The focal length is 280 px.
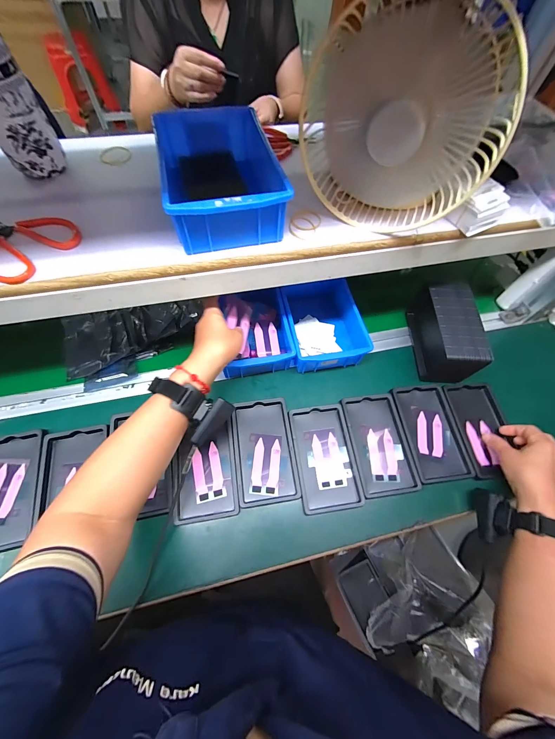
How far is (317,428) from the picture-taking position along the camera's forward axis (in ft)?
1.546

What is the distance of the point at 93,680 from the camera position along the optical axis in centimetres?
18.2

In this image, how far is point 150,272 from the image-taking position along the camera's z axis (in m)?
0.319

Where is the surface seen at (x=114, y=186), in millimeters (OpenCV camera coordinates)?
(-247, -277, 424)

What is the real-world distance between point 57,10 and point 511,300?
102.49 inches

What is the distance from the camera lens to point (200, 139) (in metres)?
0.379

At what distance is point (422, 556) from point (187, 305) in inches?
31.80

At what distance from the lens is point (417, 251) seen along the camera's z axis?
15.19 inches

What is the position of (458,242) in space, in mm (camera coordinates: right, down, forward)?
(255, -180, 395)

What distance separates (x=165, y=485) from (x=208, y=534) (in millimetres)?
92

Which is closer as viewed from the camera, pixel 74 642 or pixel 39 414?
pixel 74 642

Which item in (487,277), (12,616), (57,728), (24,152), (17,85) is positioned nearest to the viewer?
(57,728)

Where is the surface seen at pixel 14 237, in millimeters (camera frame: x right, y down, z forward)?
(-305, -153, 324)

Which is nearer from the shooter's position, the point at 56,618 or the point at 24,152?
the point at 56,618

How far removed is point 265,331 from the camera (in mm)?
514

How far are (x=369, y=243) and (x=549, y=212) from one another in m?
0.254

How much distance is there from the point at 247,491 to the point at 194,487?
79mm

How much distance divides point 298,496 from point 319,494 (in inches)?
1.27

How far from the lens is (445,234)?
14.85 inches

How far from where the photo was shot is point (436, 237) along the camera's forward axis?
1.241 feet

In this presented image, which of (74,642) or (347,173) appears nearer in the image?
(74,642)

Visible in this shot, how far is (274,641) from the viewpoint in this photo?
25.4 centimetres

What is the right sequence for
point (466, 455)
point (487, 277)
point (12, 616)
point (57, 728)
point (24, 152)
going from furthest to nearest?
1. point (487, 277)
2. point (466, 455)
3. point (24, 152)
4. point (12, 616)
5. point (57, 728)
